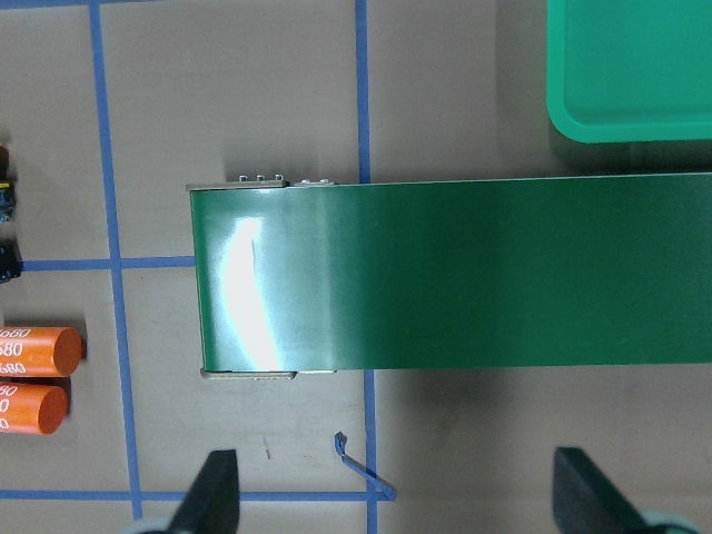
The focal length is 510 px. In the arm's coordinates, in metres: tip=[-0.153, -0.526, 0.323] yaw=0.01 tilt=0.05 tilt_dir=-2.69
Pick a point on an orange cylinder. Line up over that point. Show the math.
Orange cylinder: at (33, 350)
Spot straight below the gripper: (389, 299)
Offset right in the image ≈ -0.321 m
Offset up in the image ≈ -0.052 m
Image right, in the arm's axes = (cos(yaw), sin(yaw)) = (cos(0.01), sin(0.01)) = (1.000, 0.010)
Image up, in the arm's axes = (-sin(yaw), cos(yaw)) = (-0.010, 1.000)
Move = offset right · image right + offset up · image up = -0.321 · (1.000, 0.010) + (-0.052) · (-0.010, 1.000) = (-0.320, -0.055) m
Goal = tip + move = (-0.153, -0.526) + (-0.320, -0.055) = (-0.473, -0.581) m
Distance to move = √((-0.320)² + (-0.055)²) = 0.325 m
Lined up before the move (within 0.02 m)? 0.325 ≥ 0.02, so no
